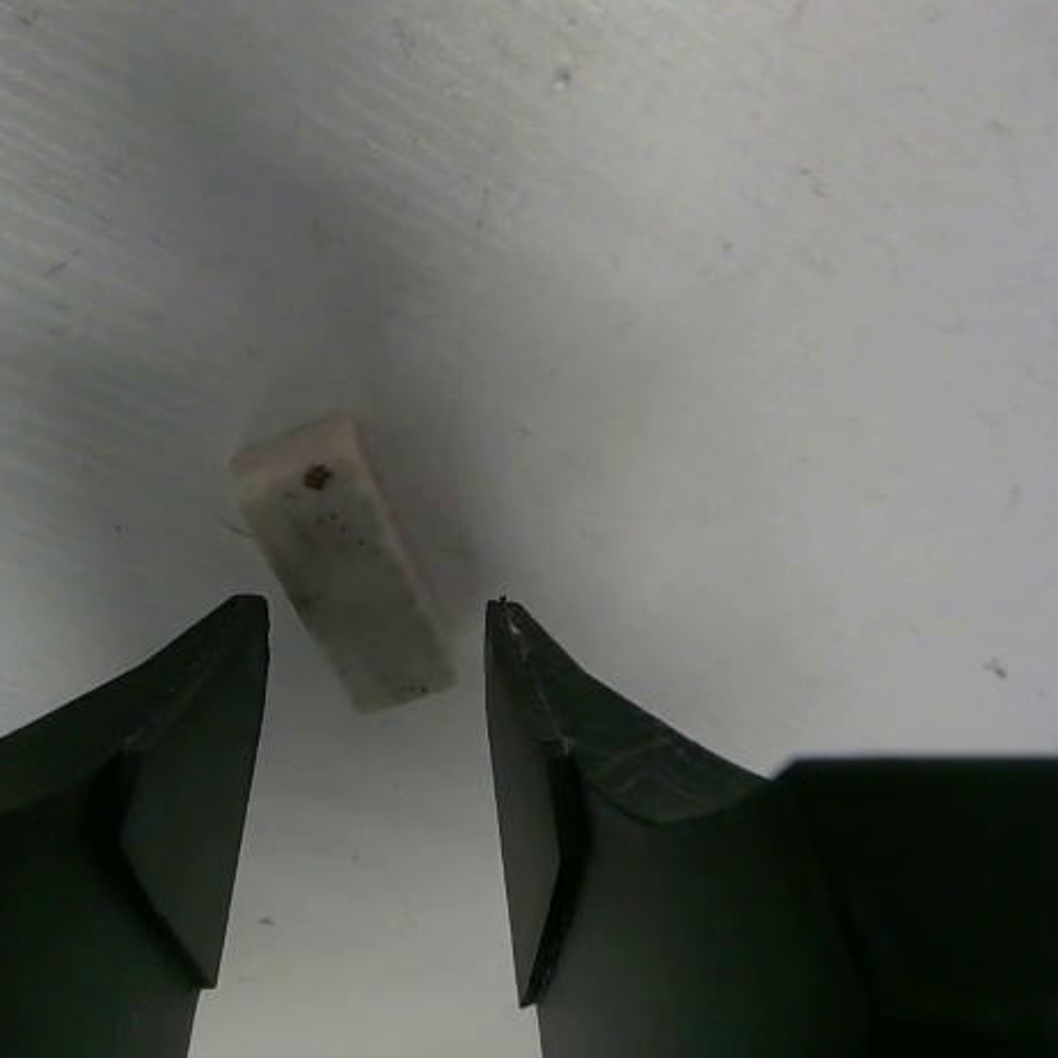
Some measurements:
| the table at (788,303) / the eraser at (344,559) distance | 3 inches. |
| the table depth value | 5 inches. |
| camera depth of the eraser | 6 inches. |
